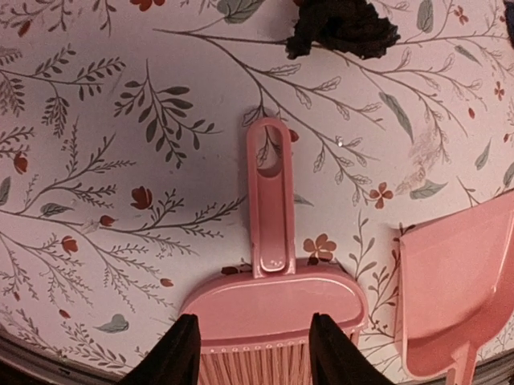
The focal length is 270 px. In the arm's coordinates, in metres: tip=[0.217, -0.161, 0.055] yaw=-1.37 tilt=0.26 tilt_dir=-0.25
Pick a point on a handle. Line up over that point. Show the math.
Handle: pixel (270, 184)
Where the gripper would land: (244, 265)
Gap right in the picture ≈ 0.013 m
Gap up in the picture ≈ 0.044 m
Picture right, in the arm's axes = (cos(yaw), sin(yaw)) = (cos(-1.37), sin(-1.37)) = (0.199, -0.980)
Picture up, in the arm's axes = (-sin(yaw), cos(yaw)) = (0.980, 0.199)
Move = gap right × picture right + gap up × picture up = 0.013 × (0.199, -0.980) + 0.044 × (0.980, 0.199) = (0.046, -0.004) m
New position = tip + move = (0.217, -0.161) + (0.046, -0.004) = (0.263, -0.165) m
Distance to move = √(0.046² + (-0.004)²) = 0.046 m
Lined up before the move (within 0.02 m)? 0.046 ≥ 0.02, so no
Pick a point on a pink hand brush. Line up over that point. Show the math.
Pink hand brush: pixel (254, 316)
Where the gripper would land: (244, 265)
Gap right in the picture ≈ 0.005 m
Gap up in the picture ≈ -0.035 m
Picture right, in the arm's axes = (cos(yaw), sin(yaw)) = (cos(-1.37), sin(-1.37)) = (0.199, -0.980)
Picture up, in the arm's axes = (-sin(yaw), cos(yaw)) = (0.980, 0.199)
Move = gap right × picture right + gap up × picture up = 0.005 × (0.199, -0.980) + (-0.035) × (0.980, 0.199) = (-0.033, -0.012) m
New position = tip + move = (0.217, -0.161) + (-0.033, -0.012) = (0.184, -0.173) m
Distance to move = √((-0.033)² + (-0.012)²) = 0.035 m
Lined up before the move (within 0.02 m)? 0.035 ≥ 0.02, so no
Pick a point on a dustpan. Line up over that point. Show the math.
Dustpan: pixel (458, 258)
Where the gripper would land: (244, 265)
Gap right in the picture ≈ 0.156 m
Gap up in the picture ≈ -0.013 m, ignoring height (the point only appears above the landing spot because of the viewpoint)
Picture right, in the arm's axes = (cos(yaw), sin(yaw)) = (cos(-1.37), sin(-1.37)) = (0.199, -0.980)
Picture up, in the arm's axes = (-sin(yaw), cos(yaw)) = (0.980, 0.199)
Move = gap right × picture right + gap up × picture up = 0.156 × (0.199, -0.980) + (-0.013) × (0.980, 0.199) = (0.018, -0.155) m
New position = tip + move = (0.217, -0.161) + (0.018, -0.155) = (0.235, -0.316) m
Distance to move = √(0.018² + (-0.155)²) = 0.156 m
Lined up before the move (within 0.02 m)? 0.156 ≥ 0.02, so no
